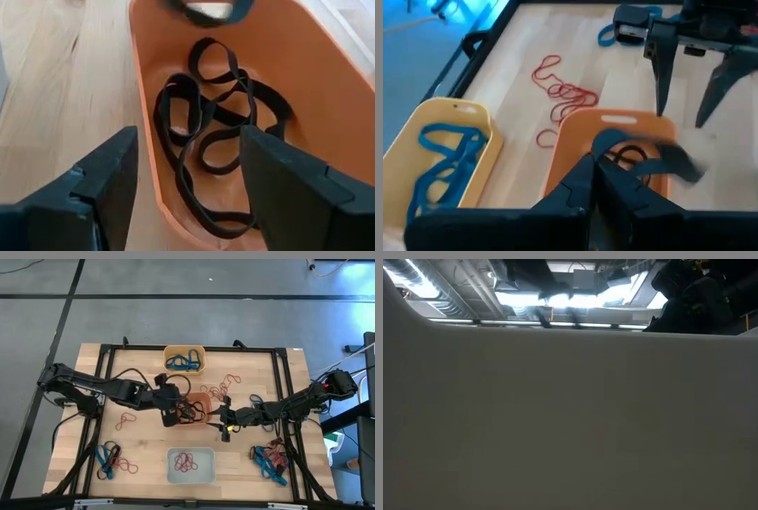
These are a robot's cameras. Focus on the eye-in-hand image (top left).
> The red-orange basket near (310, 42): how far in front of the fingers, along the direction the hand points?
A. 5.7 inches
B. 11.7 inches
A.
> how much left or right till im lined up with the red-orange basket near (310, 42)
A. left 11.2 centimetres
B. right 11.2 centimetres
B.
